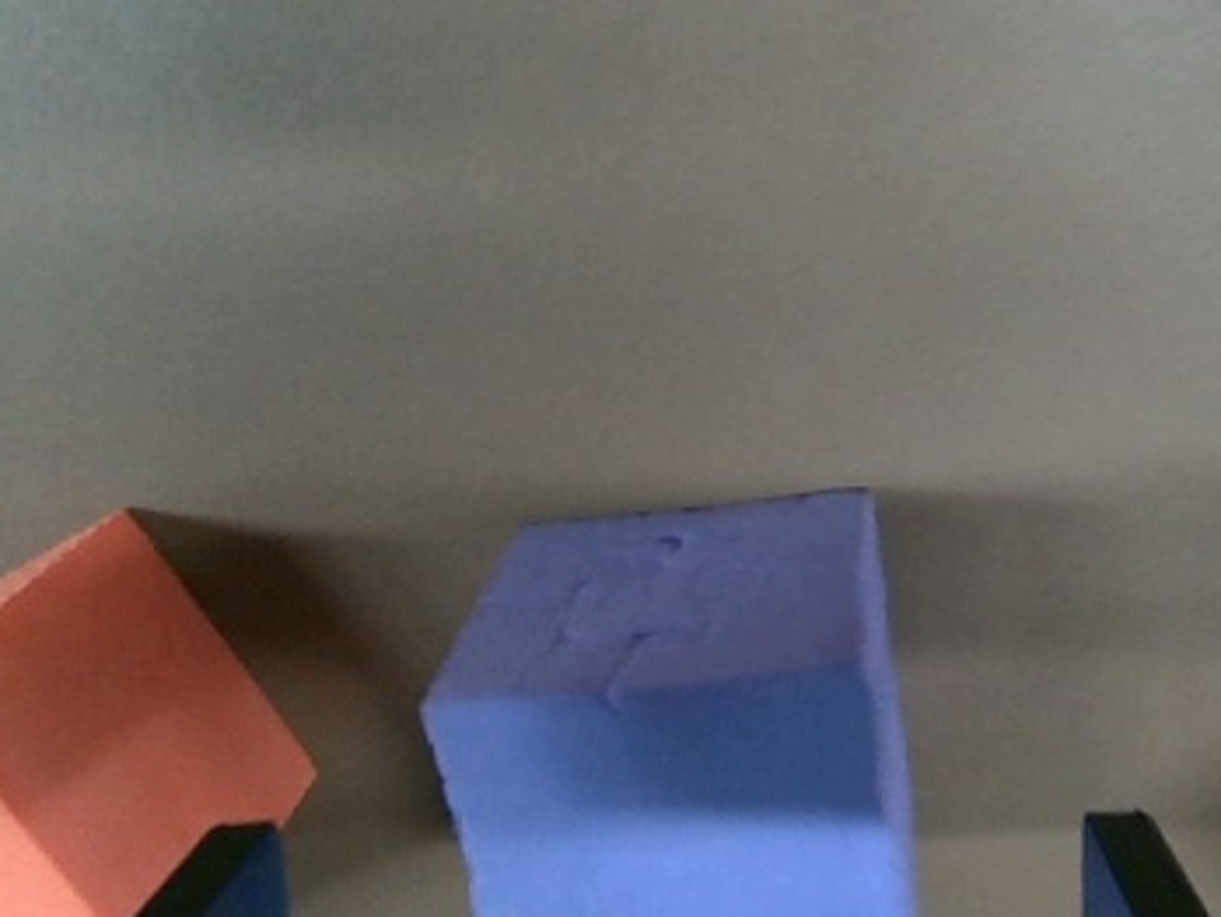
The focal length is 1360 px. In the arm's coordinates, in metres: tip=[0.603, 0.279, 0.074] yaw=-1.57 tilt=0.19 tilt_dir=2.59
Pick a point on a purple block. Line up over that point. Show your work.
Purple block: at (676, 775)
Going straight down, the gripper lands at: (704, 772)
Error right in the picture ~ -0.003 m
Error up in the picture ~ 0.000 m
Picture right, in the arm's axes = (cos(yaw), sin(yaw)) = (cos(-1.57), sin(-1.57)) = (0.001, -1.000)
Picture up, in the arm's axes = (-sin(yaw), cos(yaw)) = (1.000, 0.001)
Move = error right * picture right + error up * picture up = -0.003 * (0.001, -1.000) + 0.000 * (1.000, 0.001) = (0.000, 0.003) m
Target = tip + move = (0.603, 0.279) + (0.000, 0.003) = (0.603, 0.282) m
Length of the move = sqrt(0.000**2 + 0.003**2) = 0.003 m
Lined up before moving (within 0.02 m)? 0.003 < 0.02, so yes
